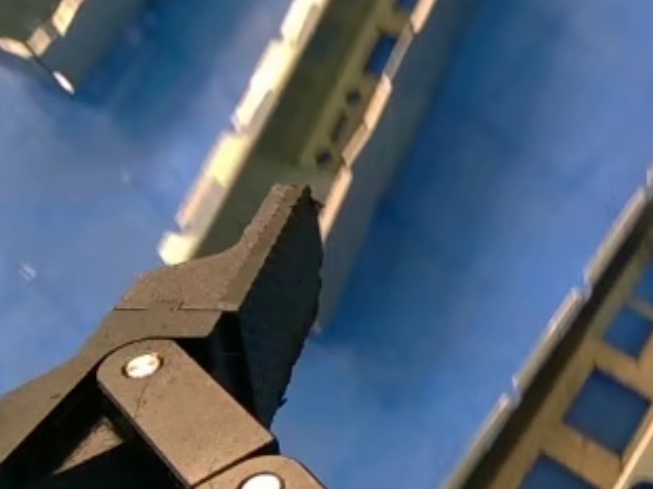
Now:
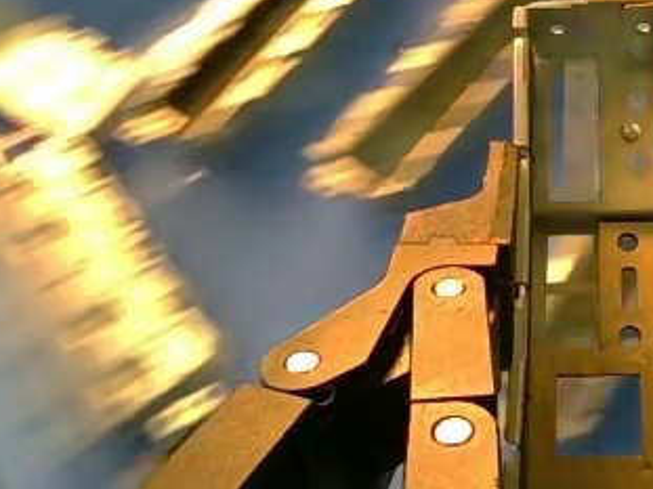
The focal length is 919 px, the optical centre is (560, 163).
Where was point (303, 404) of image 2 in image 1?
on the gripper
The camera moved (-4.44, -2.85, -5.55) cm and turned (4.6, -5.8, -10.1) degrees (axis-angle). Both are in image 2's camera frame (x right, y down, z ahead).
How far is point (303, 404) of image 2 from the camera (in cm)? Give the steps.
Match in image 1: it moves with the camera, so can't triangulate
Depth by eye ≈ 9.1 cm
